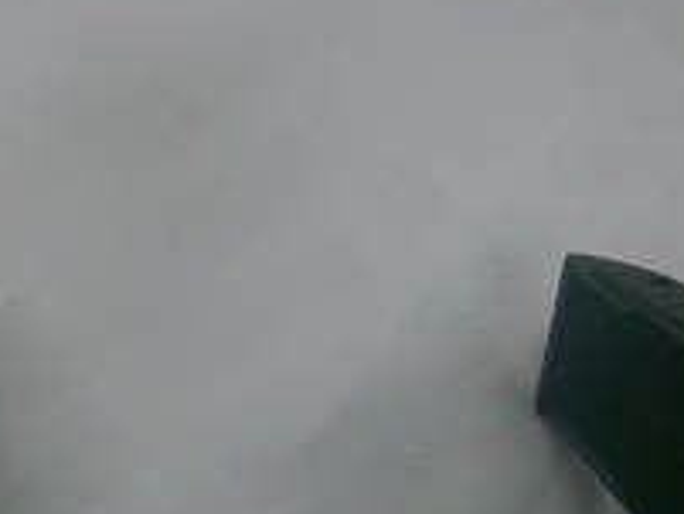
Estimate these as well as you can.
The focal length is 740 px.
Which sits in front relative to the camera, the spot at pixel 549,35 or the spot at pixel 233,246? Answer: The spot at pixel 233,246 is in front.
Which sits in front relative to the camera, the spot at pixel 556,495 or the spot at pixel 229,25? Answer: The spot at pixel 556,495 is in front.
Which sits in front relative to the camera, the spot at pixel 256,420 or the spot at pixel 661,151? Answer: The spot at pixel 256,420 is in front.
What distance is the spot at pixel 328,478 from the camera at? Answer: Close to 98 mm.
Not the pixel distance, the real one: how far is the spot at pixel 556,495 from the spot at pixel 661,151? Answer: Approximately 63 mm.
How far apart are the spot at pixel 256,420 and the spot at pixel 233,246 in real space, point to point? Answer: Close to 27 mm.
